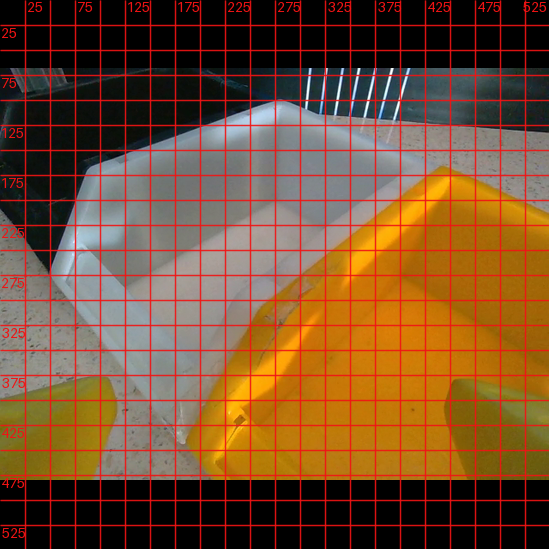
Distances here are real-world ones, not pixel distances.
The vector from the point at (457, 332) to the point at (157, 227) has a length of 0.196 m.
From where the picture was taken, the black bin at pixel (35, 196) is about 0.202 m away.
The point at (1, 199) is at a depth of 0.223 m.
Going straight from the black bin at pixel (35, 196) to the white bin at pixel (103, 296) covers 0.096 m.
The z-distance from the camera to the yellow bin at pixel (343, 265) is 0.130 m.
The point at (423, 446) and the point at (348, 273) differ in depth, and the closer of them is the point at (348, 273).
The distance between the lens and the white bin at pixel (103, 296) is 0.160 m.
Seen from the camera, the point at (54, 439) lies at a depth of 0.070 m.
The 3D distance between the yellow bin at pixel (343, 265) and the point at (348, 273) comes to 0.007 m.
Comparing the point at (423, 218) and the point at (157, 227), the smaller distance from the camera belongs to the point at (423, 218).
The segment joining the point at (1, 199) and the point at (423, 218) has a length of 0.268 m.
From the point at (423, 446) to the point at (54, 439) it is 0.154 m.
